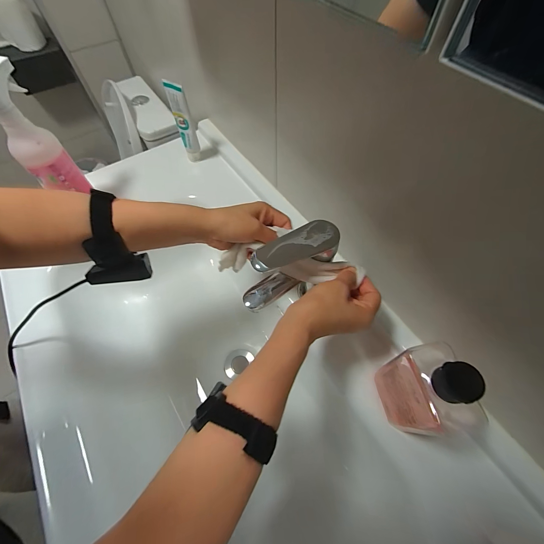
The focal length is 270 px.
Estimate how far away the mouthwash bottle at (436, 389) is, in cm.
27.8
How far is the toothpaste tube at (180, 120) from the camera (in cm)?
55.8
